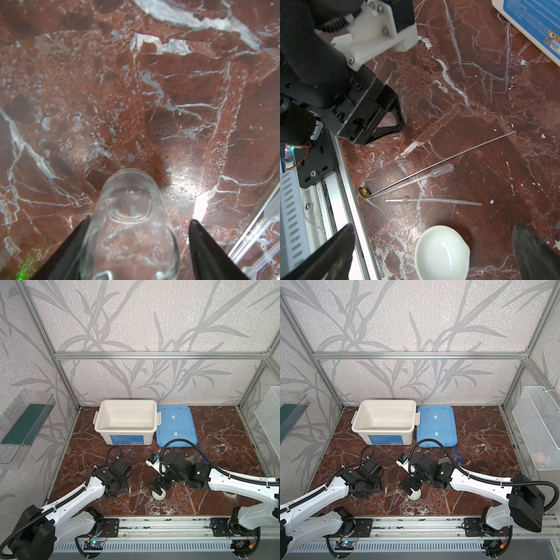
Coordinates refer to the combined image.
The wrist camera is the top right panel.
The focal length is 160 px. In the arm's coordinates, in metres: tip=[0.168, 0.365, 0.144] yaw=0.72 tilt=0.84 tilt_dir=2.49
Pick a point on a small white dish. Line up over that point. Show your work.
Small white dish: pixel (441, 251)
Where the gripper would land: (451, 215)
Error right in the image ≈ -0.013 m
Error up in the image ≈ -0.039 m
Image right, in the arm's axes = (cos(yaw), sin(yaw)) = (cos(0.72), sin(0.72)) = (0.752, 0.659)
Image up, in the arm's axes = (-sin(yaw), cos(yaw)) = (-0.659, 0.752)
Move = error right × image right + error up × image up = -0.013 × (0.752, 0.659) + (-0.039) × (-0.659, 0.752) = (0.016, -0.038) m
Target = tip + move = (0.168, 0.365) + (0.016, -0.038) = (0.184, 0.327) m
Distance to move = √(0.016² + (-0.038)²) = 0.041 m
Lined up to begin with (within 0.02 m)? 0.041 ≥ 0.02, so no
